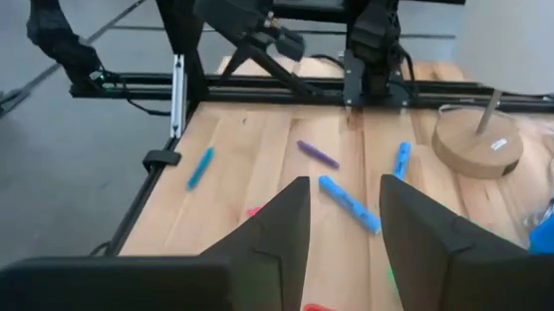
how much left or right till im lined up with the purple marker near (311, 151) Roughly 2 cm left.
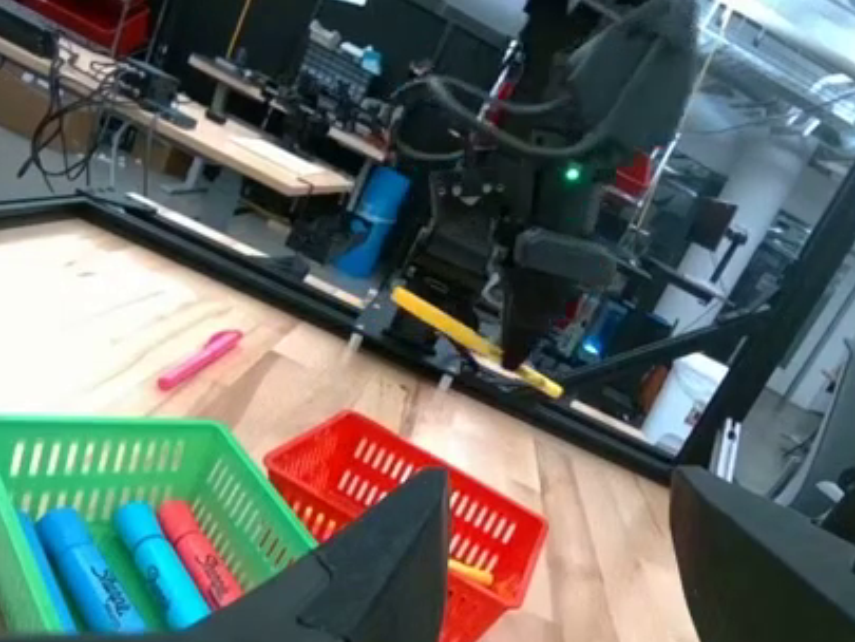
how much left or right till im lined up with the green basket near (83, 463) Roughly 20 cm left.
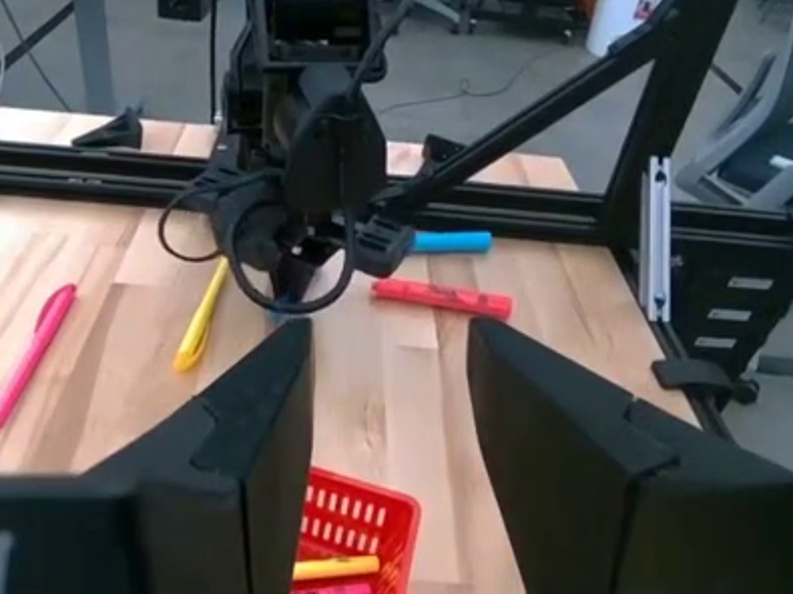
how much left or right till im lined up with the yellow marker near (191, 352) Roughly 12 cm left.
